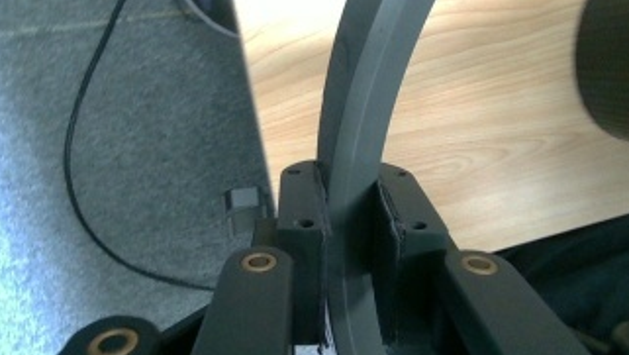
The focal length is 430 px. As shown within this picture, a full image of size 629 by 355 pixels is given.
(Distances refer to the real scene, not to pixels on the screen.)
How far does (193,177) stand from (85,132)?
241mm

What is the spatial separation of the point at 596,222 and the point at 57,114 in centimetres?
94.4

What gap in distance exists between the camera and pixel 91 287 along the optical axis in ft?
3.18

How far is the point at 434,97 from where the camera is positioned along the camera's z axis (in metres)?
0.37

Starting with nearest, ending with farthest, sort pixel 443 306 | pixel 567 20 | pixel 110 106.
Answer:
pixel 443 306
pixel 567 20
pixel 110 106

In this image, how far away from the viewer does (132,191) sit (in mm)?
938

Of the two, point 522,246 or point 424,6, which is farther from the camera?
point 522,246

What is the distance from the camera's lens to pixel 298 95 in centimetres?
34.0

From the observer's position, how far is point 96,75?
0.86 m

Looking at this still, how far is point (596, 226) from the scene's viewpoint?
45.7 cm

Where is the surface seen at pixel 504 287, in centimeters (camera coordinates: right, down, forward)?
(3.0, 1.8, 6.9)

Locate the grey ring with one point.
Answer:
(361, 95)

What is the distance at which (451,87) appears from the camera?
14.48 inches

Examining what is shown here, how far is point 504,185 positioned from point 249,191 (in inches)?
9.88

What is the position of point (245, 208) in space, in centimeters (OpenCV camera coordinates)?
(-6.8, 3.1, 42.1)

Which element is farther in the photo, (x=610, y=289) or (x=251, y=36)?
(x=610, y=289)

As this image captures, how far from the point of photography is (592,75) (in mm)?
374

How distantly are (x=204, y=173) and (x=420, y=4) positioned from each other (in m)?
0.93
